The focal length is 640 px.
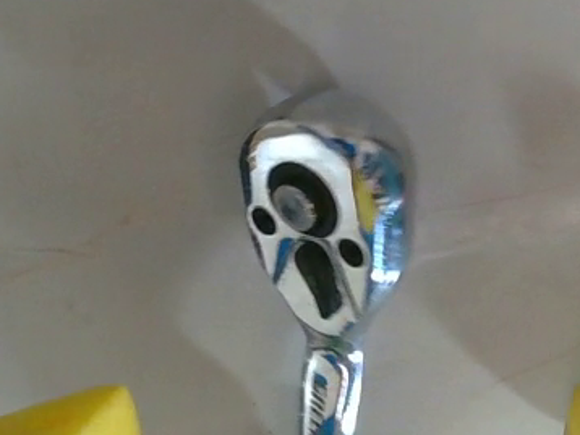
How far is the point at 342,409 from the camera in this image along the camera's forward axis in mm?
124

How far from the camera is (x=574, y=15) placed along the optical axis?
0.100 m

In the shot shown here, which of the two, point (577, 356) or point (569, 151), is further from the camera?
point (577, 356)

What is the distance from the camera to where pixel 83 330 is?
128 millimetres

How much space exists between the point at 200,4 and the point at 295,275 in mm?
46

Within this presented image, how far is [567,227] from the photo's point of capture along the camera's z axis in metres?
0.121

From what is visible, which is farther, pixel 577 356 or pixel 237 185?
pixel 577 356

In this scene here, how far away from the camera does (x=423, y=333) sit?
0.133 metres

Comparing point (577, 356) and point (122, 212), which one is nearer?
point (122, 212)

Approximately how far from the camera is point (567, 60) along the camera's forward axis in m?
0.104

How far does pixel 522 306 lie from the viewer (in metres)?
0.130

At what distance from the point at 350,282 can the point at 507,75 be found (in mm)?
44

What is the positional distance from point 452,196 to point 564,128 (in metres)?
0.023

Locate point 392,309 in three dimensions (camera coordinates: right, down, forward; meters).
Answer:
(0.021, 0.019, 0.129)

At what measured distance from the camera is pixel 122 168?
4.38 inches

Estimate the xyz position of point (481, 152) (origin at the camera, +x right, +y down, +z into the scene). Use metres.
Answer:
(0.035, -0.012, 0.112)

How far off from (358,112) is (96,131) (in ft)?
0.143
